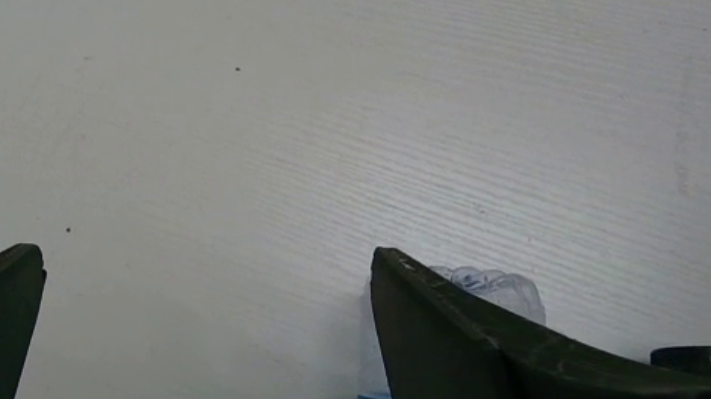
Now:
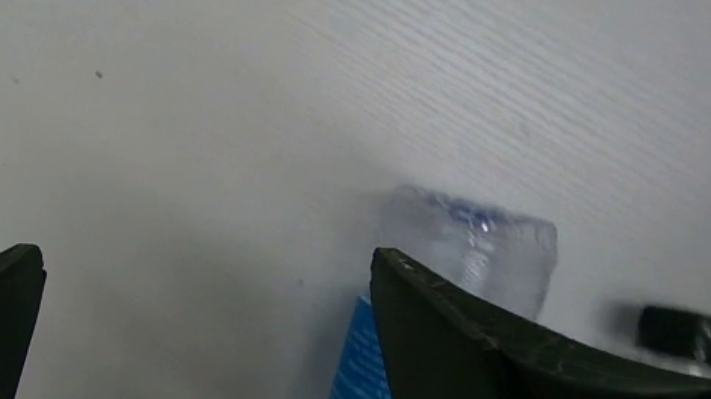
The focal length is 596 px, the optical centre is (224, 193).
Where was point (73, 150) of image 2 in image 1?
[48, 307]
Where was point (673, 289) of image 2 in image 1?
[674, 336]
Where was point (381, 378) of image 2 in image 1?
out of view
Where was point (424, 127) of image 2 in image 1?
[385, 223]
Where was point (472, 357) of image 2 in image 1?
on the gripper
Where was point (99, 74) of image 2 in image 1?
[68, 230]
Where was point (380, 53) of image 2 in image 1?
[329, 164]
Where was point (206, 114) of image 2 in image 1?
[176, 248]
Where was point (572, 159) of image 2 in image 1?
[532, 227]
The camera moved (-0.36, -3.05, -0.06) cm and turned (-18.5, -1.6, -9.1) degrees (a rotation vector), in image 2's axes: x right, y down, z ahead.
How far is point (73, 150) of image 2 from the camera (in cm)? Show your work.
In image 1: (48, 307)
Lens distortion: small
Corrected for the turn = (48, 307) rotated by (18.5, 1.6, 9.1) degrees = (66, 86)
Parallax in y = 86 - 150 = -64 px
Pixels from centre = 86 - 193 = -107 px
Depth = (focal length * move down - pixels from centre * move ahead) / parallax = (596 * (-3.05) - (-107) * (-0.06)) / (-64) = (-1817.8 - 6.42) / (-64) = -1824.22 / (-64) = 28.5 cm
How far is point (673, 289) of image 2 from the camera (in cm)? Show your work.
In image 1: (674, 336)
Lens distortion: too large to triangulate
Depth by eye ~ 23.8 cm
